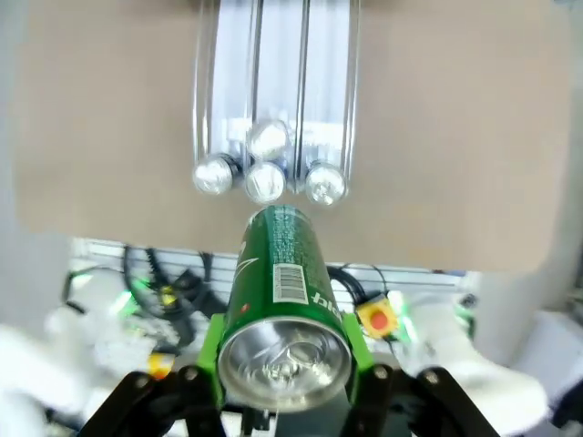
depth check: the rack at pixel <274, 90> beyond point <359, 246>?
nope

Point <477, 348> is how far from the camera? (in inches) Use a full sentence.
The depth of point <477, 348> is 65.6 in.

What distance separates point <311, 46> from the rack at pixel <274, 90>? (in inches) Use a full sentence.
The vector from point <311, 46> to the rack at pixel <274, 90> has a length of 3.7 in.

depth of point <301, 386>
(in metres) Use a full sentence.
Along the camera's viewing axis, point <301, 386> is 0.107 m out.

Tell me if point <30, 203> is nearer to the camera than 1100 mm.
yep

